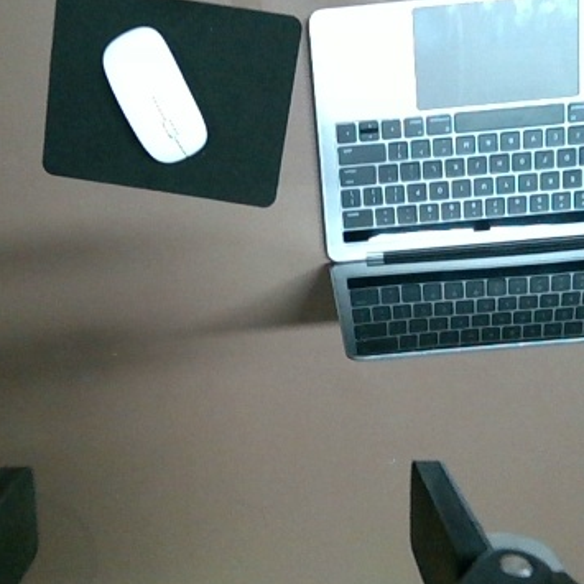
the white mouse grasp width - 2.2 inches.
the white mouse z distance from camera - 20.4 inches.
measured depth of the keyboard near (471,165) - 21.2 inches.
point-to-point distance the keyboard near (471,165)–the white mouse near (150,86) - 10.8 inches.
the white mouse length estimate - 4.4 inches.
